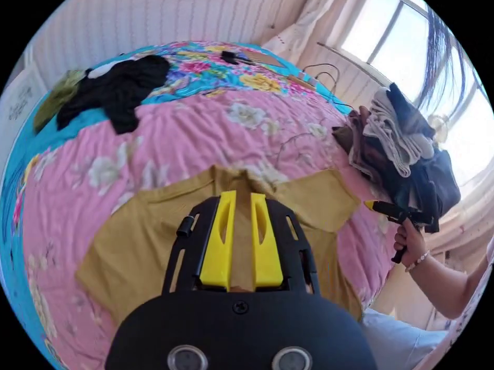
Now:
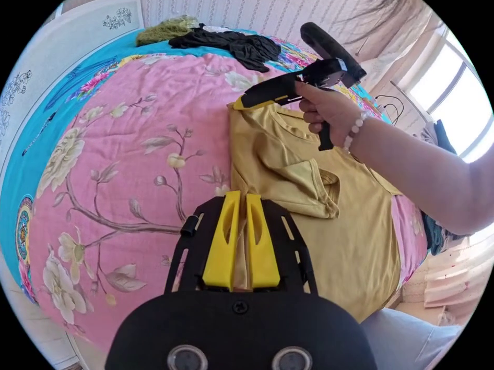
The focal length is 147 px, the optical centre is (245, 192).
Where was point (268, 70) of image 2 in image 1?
[138, 122]
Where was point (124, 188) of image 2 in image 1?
out of view
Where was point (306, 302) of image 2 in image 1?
on the gripper
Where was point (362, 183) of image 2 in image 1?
hidden
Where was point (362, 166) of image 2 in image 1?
hidden
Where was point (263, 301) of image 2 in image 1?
on the gripper
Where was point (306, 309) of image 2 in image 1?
on the gripper
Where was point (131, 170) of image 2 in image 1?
out of view
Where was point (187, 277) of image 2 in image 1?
on the gripper
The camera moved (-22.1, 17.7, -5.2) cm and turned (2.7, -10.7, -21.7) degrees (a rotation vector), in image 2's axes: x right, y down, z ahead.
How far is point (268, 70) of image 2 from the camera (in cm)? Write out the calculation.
Match in image 1: (138, 122)
Lens distortion: too large to triangulate
Estimated depth ≈ 40.9 cm
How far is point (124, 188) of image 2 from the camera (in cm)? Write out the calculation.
Match in image 1: out of view, so can't triangulate
Estimated depth ≈ 16.9 cm
